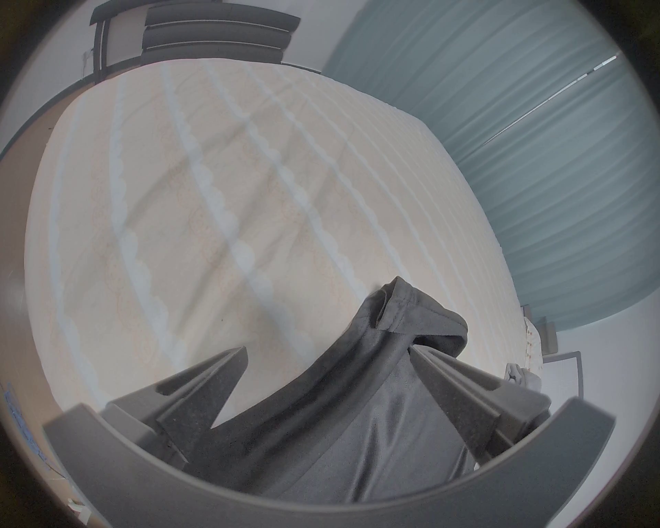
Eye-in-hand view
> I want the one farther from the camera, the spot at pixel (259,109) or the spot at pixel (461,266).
the spot at pixel (461,266)
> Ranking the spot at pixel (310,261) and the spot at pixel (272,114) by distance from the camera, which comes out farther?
the spot at pixel (272,114)
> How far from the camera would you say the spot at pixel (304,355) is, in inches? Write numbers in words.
five inches
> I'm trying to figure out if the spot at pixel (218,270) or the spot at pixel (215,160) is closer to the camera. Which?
the spot at pixel (218,270)
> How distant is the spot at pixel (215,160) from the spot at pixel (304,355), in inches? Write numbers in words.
seven inches
